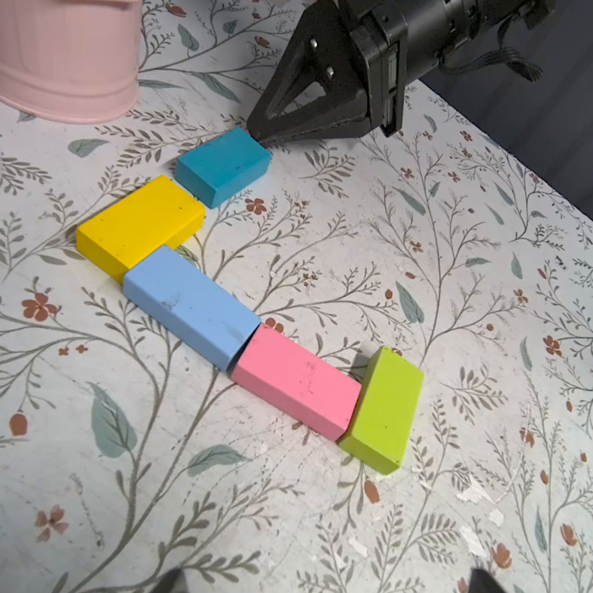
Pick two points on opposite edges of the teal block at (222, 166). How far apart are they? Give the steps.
Physical size ≈ 3.4 cm
Edge pixels: (207, 143), (239, 191)
Apparent size = √((239 − 207)² + (191 − 143)²) = 58 px
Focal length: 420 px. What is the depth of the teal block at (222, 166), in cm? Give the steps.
Distance from the camera = focal length × physical size ÷ apparent size = 420 × 3.4 ÷ 58 = 24.6 cm
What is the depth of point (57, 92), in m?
0.23
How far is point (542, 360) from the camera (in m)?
0.33
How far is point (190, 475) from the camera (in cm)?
17.8
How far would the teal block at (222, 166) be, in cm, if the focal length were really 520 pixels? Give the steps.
Distance from the camera = focal length × physical size ÷ apparent size = 520 × 3.4 ÷ 58 = 30.5 cm
